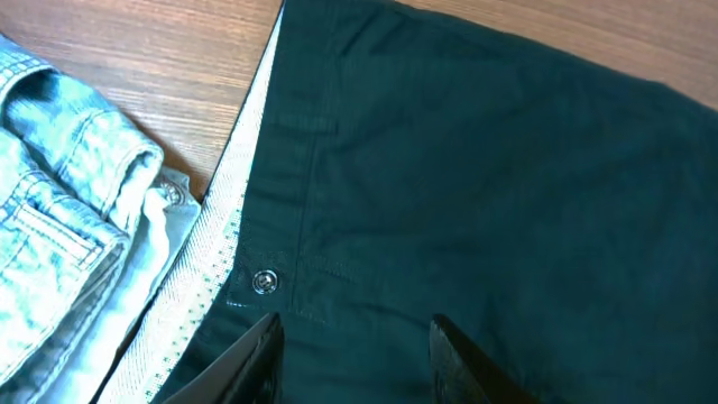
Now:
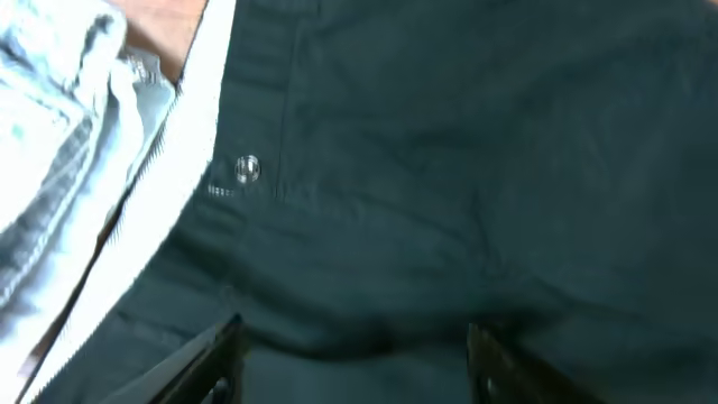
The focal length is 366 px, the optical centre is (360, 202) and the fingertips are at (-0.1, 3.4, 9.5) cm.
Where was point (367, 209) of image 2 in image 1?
[382, 321]
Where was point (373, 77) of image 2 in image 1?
[387, 192]
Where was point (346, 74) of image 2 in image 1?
[361, 189]
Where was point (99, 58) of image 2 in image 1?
[136, 187]
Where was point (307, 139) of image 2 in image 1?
[324, 253]
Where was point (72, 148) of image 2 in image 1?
[103, 269]
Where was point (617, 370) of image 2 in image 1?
out of view
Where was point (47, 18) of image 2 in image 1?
[95, 151]
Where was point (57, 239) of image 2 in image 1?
[77, 356]
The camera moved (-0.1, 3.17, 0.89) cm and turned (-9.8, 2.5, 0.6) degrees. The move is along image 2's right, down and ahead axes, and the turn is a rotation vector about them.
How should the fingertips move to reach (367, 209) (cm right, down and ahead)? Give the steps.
Match in image 1: (382, 321)
Lens distortion: small
Without the rotation = (382, 321) rotated by (9.8, -2.5, -0.6) degrees = (366, 255)
Shift in y = 255 - 209 = 46 px
Pixels from centre = 255 - 202 = 53 px
Depth = (focal length × move down - pixels from centre × move ahead) / shift = (366 × 3.17 - 53 × 0.89) / 46 = (1160.22 - 47.17) / 46 = 1113.05 / 46 = 24.2 cm
Right of the camera = (x - centre x) × depth / focal length = (367 - 360) × 24.2 / 366 = 0.5 cm
Down from the camera = (y - centre y) × depth / focal length = (209 - 202) × 24.2 / 366 = 0.5 cm
From the fingertips = (right, down, depth) - fingertips = (0.5, 0.5, 24.2) - (-0.1, 3.4, 9.5) = (0.6, -2.9, 14.7) cm
If I closed now, would that point be between the fingertips? no
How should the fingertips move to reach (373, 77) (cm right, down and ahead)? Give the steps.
Match in image 1: (387, 192)
Lens distortion: small
Without the rotation = (387, 192) rotated by (9.8, -2.5, -0.6) degrees = (371, 128)
Shift in y = 128 - 77 = 51 px
Pixels from centre = 128 - 202 = -74 px
Depth = (focal length × move down - pixels from centre × move ahead) / shift = (366 × 3.17 - (-74) × 0.89) / 51 = (1160.22 - (-65.86)) / 51 = 1226.08 / 51 = 24.0 cm
Right of the camera = (x - centre x) × depth / focal length = (373 - 360) × 24.0 / 366 = 0.9 cm
Down from the camera = (y - centre y) × depth / focal length = (77 - 202) × 24.0 / 366 = -8.2 cm
From the fingertips = (right, down, depth) - fingertips = (0.9, -8.2, 24.0) - (-0.1, 3.4, 9.5) = (1.0, -11.6, 14.5) cm
If I closed now, would that point be between the fingertips? no
